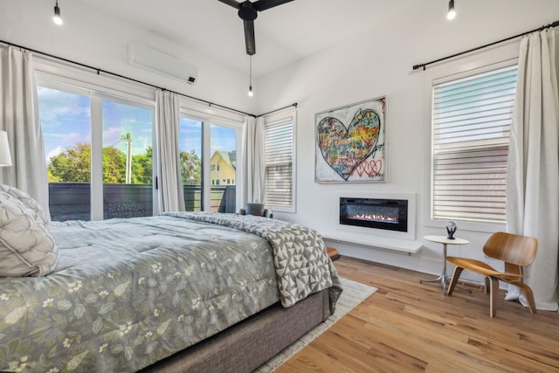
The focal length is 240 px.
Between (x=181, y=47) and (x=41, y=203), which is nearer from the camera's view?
(x=41, y=203)

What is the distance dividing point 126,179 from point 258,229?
106 inches

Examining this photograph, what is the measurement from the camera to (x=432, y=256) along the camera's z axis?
2.97m

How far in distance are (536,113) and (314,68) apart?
297 cm

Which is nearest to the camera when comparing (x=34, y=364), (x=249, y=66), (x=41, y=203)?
(x=34, y=364)

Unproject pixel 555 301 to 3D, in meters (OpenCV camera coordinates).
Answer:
(2.47, 1.03, 2.16)

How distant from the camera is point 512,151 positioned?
2.37 m

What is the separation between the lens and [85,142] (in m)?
3.05

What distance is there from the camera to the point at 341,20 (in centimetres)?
334

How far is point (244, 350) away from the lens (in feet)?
4.27

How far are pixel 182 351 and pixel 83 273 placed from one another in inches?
22.4

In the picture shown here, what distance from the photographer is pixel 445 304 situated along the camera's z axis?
87.7 inches

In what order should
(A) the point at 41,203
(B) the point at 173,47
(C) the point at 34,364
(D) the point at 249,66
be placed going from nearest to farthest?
(C) the point at 34,364
(A) the point at 41,203
(B) the point at 173,47
(D) the point at 249,66

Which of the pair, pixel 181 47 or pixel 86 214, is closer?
pixel 86 214

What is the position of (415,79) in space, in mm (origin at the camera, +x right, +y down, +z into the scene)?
(1761, -1381, 3119)

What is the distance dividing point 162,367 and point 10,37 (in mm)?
3563

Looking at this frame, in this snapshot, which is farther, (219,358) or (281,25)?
(281,25)

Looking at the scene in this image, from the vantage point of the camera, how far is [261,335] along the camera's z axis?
139 centimetres

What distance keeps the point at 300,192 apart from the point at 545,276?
3062 millimetres

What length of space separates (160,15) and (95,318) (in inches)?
144

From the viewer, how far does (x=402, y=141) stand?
3211 millimetres

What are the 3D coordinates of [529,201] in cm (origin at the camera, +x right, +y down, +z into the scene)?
(230, 14, 221)

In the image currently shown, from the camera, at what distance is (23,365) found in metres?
0.70
